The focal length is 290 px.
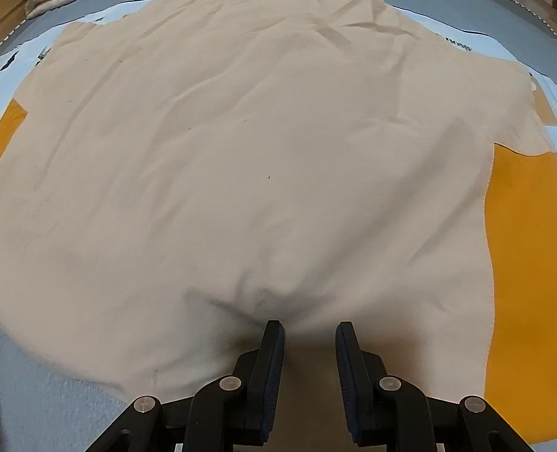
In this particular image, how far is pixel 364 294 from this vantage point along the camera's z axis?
131 mm

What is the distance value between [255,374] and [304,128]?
0.453 feet

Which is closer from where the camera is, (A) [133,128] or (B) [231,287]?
(B) [231,287]

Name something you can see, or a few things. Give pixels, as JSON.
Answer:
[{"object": "cream shirt", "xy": [260, 149]}]

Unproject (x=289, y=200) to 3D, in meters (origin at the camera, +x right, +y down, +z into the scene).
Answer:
(0.006, -0.014, 0.151)

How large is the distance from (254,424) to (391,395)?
3.9 centimetres

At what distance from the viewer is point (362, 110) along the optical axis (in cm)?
17.1

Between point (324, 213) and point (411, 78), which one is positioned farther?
point (411, 78)

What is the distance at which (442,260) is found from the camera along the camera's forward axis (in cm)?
13.5

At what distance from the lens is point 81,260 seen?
147 millimetres

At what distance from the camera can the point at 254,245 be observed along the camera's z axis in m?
0.142

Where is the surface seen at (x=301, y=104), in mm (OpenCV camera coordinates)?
(13, -79, 174)

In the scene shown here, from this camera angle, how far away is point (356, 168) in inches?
6.03

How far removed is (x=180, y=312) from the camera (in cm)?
13.3

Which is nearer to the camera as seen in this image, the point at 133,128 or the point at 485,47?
the point at 133,128

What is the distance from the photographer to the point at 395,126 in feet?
0.544

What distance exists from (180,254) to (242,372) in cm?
7.7

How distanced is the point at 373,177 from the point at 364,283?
0.192 ft
